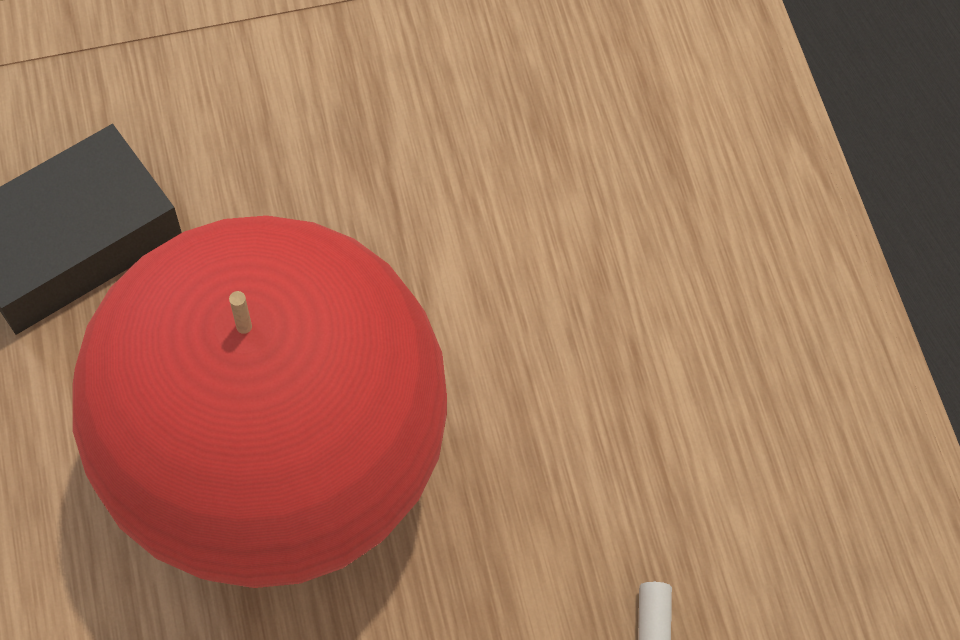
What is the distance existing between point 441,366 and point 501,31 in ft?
0.343

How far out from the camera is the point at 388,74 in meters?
0.359

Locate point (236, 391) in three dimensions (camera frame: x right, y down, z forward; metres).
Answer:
(-0.038, 0.011, 0.262)

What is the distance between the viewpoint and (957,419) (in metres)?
1.904

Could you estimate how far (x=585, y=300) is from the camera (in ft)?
1.105

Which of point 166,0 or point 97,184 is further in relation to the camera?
point 166,0

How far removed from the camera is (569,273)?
33.9cm

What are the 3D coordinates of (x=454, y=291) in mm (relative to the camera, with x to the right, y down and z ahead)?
(-5, -6, 337)

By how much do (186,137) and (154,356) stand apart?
9.7 centimetres

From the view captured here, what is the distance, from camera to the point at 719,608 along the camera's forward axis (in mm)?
309

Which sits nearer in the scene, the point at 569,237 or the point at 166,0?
the point at 569,237

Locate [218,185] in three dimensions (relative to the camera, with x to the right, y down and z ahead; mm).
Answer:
(-55, -28, 346)

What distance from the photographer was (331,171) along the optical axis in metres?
0.349

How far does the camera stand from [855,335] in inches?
13.17

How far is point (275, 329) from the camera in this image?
0.872ft

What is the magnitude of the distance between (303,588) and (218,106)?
109 mm

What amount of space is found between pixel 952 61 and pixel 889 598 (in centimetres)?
192.3

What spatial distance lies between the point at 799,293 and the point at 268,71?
12.3 centimetres

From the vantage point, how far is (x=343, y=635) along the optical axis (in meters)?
0.306

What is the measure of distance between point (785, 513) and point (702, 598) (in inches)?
0.94
